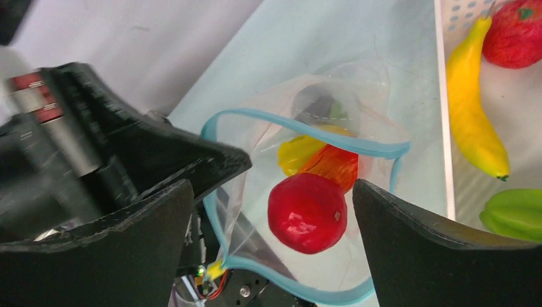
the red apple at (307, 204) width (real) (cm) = 7.2
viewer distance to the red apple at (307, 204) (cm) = 24.0
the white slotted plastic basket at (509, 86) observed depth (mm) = 308
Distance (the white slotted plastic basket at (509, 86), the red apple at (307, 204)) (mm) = 275
